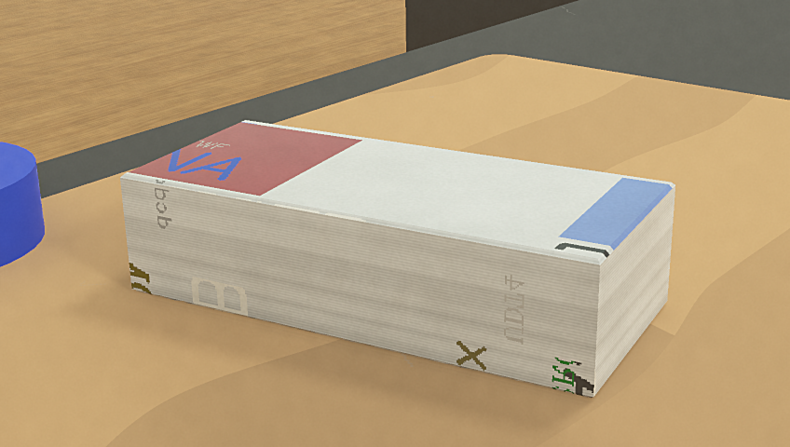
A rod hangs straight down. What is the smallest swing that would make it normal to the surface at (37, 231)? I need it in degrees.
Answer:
90°
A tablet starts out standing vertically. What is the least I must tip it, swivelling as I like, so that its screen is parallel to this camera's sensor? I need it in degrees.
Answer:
21°
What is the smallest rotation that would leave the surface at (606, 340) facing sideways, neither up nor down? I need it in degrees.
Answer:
0°
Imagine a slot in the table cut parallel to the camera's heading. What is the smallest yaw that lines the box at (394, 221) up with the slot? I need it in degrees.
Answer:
61°
